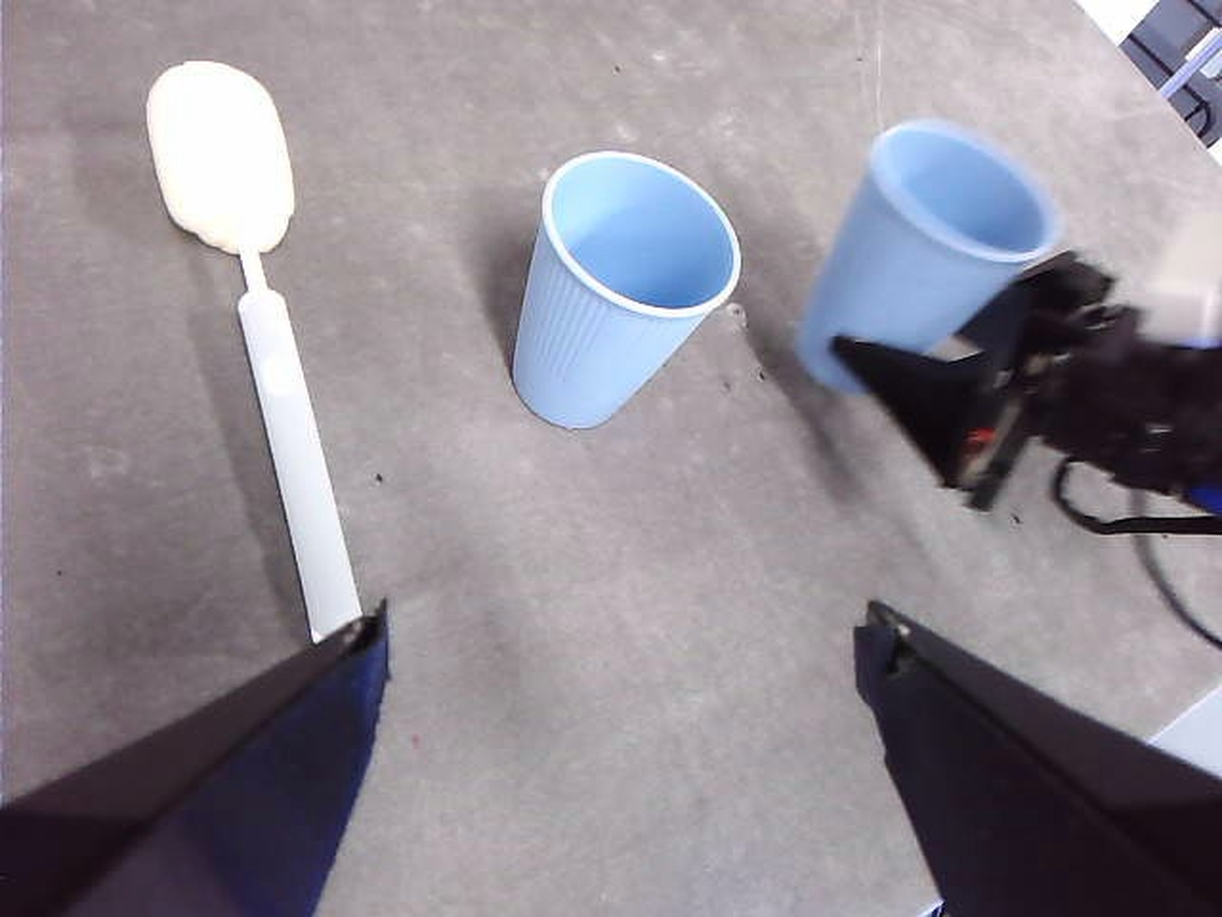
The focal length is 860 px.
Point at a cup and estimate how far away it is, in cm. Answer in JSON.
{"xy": [634, 258], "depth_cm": 40.2}
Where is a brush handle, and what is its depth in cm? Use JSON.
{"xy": [308, 495], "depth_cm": 33.6}
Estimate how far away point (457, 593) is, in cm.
35.6
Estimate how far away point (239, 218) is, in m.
0.378
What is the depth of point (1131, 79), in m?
0.847
